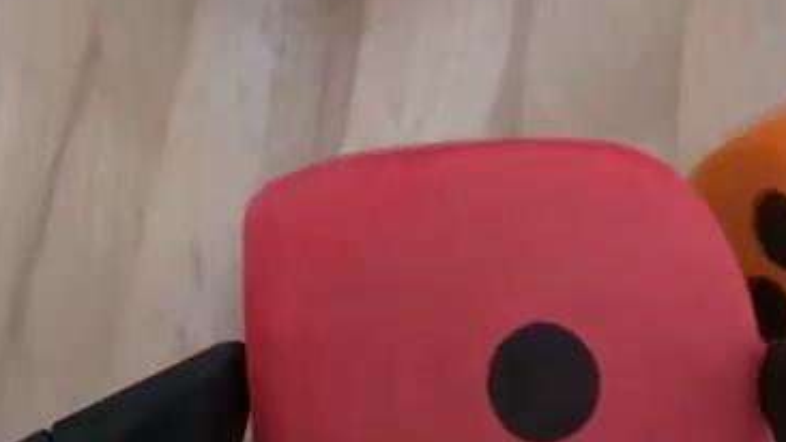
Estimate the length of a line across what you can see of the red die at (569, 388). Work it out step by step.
Physical span ≈ 7.3 cm
Edge pixels: (252, 388), (754, 388)
Span in the image = 754 - 252 = 502 px
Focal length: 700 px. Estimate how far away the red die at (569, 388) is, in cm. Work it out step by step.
Depth = focal length · physical span / span in the image = 700 · 7.3 / 502 = 10.2 cm
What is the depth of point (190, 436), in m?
0.086
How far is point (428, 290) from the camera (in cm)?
9.9
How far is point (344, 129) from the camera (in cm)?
18.3
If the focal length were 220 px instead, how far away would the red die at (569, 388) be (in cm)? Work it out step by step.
Depth = focal length · physical span / span in the image = 220 · 7.3 / 502 = 3.2 cm
